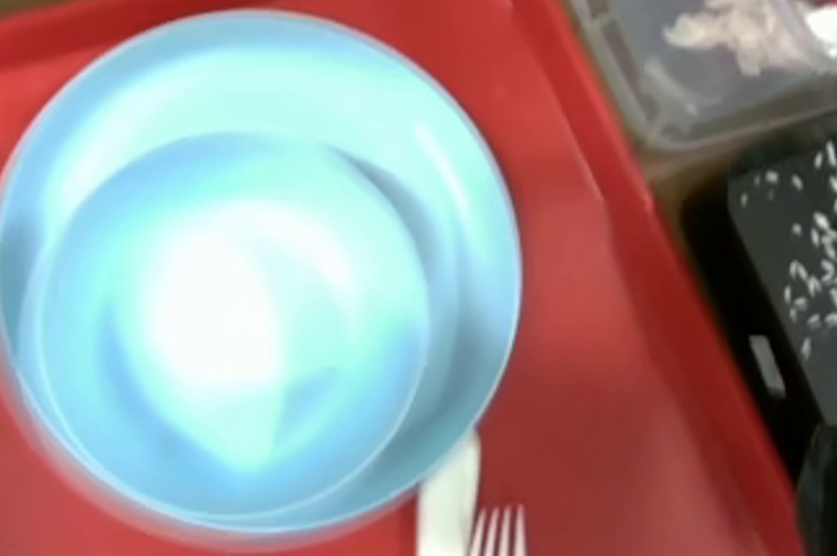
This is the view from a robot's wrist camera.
Q1. How wide is the blue bowl seen at column 224, row 341 from the gripper's point of view? Measure in centimeters. Digits only.
A1. 13.9

Q2. So how far is the blue bowl seen at column 224, row 341 from the red tray seen at column 622, row 437? Measure in centimeters. Digits only.
A2. 15.8

